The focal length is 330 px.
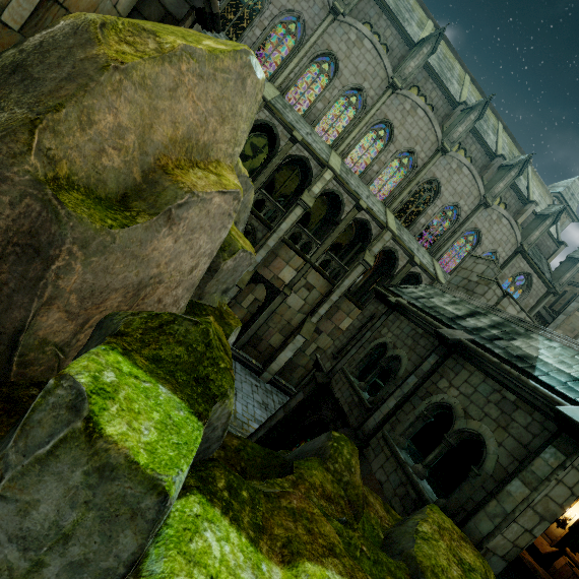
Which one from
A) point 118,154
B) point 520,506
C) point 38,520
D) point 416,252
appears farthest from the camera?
point 416,252

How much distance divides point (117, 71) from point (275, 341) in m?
21.7

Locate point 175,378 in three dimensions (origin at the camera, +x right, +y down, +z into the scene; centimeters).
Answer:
(-86, 67, 246)

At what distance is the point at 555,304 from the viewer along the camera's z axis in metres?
32.6

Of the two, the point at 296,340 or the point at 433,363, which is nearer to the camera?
the point at 433,363

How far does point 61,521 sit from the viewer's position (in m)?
1.57

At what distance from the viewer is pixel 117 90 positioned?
10.4 ft

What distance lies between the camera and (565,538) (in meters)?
13.4

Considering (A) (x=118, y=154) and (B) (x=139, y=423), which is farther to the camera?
(A) (x=118, y=154)

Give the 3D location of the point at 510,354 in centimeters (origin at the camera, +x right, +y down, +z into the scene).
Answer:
(572, 168, 821)

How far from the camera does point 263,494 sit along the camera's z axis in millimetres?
2789

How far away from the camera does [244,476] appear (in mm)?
5432

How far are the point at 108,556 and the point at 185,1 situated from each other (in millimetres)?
7472

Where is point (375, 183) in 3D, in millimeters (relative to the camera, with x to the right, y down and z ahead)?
(10964, -13457, 41316)

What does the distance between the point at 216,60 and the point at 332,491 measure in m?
6.33

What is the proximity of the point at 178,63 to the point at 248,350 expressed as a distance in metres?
21.4

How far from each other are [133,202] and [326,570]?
3.76 metres

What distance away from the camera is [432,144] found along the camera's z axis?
2509cm

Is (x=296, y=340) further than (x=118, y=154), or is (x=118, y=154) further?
(x=296, y=340)

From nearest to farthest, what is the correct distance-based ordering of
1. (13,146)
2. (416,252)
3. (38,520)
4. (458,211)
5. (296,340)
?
(38,520)
(13,146)
(296,340)
(416,252)
(458,211)

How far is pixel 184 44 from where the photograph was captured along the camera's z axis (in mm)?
3736

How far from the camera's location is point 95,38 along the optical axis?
3.23 metres

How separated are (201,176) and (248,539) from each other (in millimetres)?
3798
